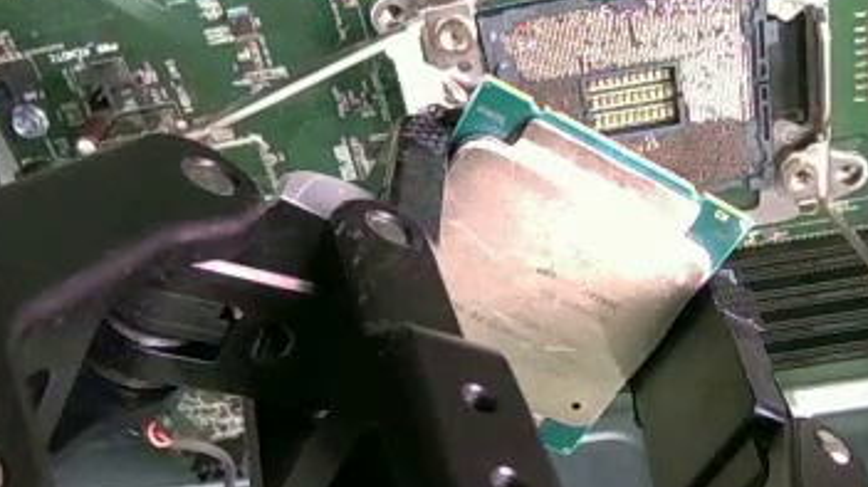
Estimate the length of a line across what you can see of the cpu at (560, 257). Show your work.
Physical size ≈ 4.3 cm
Opposite edges: (448, 166), (657, 337)
Size in the image = √((657 − 448)² + (337 − 166)²) = 270 px
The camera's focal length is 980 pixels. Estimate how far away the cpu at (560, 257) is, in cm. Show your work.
Depth = focal length × physical size / size in the image = 980 × 4.3 / 270 = 15.6 cm
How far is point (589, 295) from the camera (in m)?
0.15
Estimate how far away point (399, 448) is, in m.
0.09
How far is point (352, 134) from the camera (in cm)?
22.4
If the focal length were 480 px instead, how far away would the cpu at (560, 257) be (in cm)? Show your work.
Depth = focal length × physical size / size in the image = 480 × 4.3 / 270 = 7.6 cm
